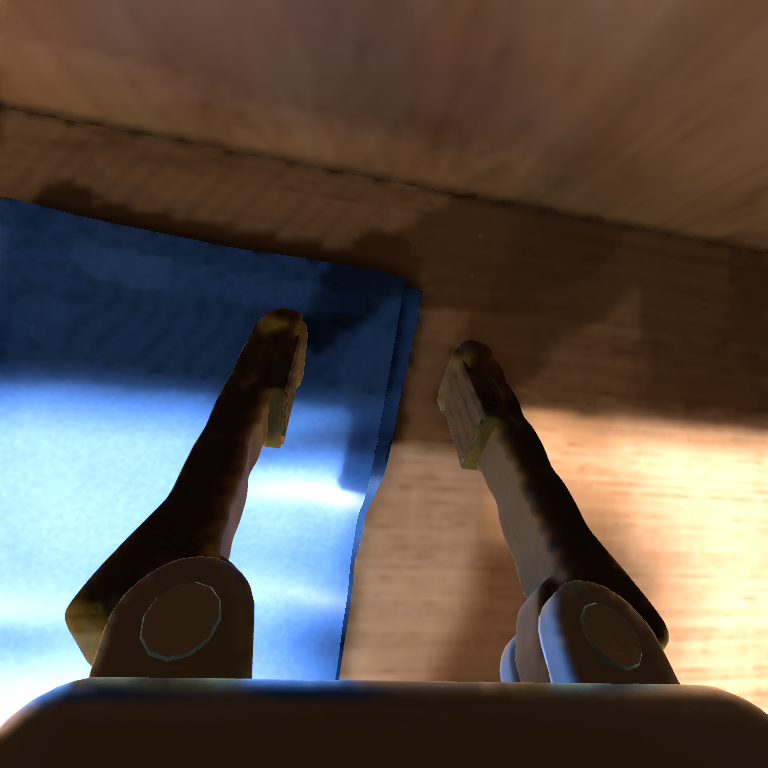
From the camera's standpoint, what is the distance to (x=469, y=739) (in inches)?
1.42

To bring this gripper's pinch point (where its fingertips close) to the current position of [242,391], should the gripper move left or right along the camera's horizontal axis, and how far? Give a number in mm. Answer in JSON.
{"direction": "left", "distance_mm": 32}

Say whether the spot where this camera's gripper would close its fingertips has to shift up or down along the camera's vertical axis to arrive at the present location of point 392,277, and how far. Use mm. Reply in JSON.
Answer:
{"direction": "up", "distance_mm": 38}

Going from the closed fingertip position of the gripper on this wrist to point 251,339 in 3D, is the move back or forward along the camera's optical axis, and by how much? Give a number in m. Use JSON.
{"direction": "back", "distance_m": 0.023}

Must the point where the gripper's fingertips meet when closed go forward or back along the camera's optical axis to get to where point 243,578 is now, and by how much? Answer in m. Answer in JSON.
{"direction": "back", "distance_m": 0.080}

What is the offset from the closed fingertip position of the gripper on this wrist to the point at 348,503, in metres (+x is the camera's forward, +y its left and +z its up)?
(0.015, 0.012, -0.055)

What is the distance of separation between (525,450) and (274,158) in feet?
0.527

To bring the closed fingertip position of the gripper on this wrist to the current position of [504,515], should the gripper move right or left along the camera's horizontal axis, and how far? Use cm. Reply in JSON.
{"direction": "right", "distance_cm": 3.3}

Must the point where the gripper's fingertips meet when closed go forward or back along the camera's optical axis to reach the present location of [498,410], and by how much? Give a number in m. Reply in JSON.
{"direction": "back", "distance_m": 0.028}

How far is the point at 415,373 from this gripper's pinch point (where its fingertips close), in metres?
0.040

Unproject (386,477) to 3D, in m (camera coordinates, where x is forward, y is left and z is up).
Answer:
(0.168, -0.001, -0.042)

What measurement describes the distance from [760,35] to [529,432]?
12.0 cm

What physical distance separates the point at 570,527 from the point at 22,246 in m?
0.195

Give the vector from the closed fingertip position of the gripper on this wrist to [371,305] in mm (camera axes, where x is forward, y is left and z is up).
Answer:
(23, 3, 26)

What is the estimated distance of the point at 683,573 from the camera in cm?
19.2

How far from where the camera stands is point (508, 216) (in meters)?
0.183

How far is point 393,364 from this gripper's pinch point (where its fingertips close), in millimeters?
30

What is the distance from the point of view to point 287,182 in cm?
16.6

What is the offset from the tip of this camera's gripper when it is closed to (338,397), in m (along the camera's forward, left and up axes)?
(0.021, 0.016, -0.013)

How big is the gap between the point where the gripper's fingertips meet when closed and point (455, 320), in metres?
0.059
